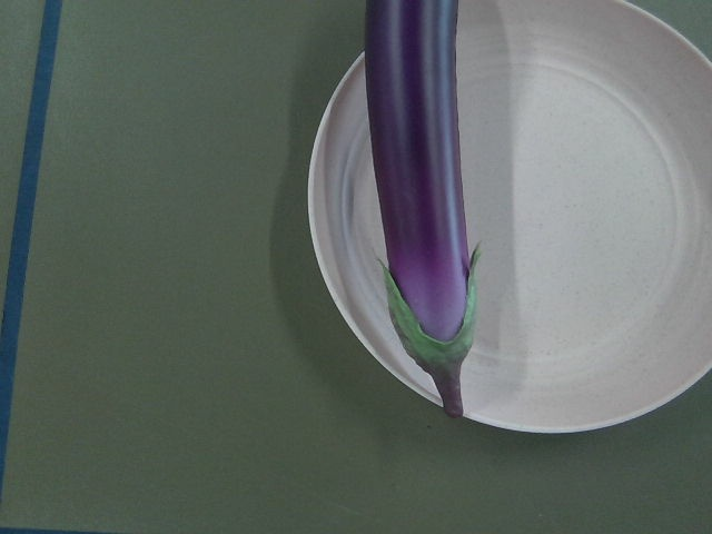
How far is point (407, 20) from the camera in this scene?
0.228 meters

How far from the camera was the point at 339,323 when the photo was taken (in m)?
0.274

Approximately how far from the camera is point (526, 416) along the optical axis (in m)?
0.241

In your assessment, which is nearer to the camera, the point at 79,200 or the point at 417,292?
the point at 417,292

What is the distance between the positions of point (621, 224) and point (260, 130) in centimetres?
20.1

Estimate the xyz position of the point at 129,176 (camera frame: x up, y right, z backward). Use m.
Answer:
(0.052, -0.125, -0.285)

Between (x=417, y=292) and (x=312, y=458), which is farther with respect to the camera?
(x=312, y=458)

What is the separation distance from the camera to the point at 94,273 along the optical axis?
0.912 ft

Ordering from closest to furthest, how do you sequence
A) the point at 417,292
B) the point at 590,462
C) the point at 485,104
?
the point at 417,292, the point at 590,462, the point at 485,104

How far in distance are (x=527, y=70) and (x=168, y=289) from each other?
229mm

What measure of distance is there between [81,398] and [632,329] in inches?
11.27

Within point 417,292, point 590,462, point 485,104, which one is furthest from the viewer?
point 485,104

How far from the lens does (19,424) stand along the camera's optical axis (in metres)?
0.268

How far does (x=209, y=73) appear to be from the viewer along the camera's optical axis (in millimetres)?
292

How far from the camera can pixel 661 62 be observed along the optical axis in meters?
0.272

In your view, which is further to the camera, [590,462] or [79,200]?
[79,200]

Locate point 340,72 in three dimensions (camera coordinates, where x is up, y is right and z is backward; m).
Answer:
(0.111, -0.009, -0.292)

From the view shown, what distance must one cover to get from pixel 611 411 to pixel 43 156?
323 mm

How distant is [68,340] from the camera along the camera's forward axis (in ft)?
0.898

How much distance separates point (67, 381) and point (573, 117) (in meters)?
0.305

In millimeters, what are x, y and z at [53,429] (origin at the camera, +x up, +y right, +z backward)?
(-83, -157, -268)

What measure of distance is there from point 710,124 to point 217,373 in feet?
0.942

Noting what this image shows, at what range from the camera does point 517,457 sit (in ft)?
0.865
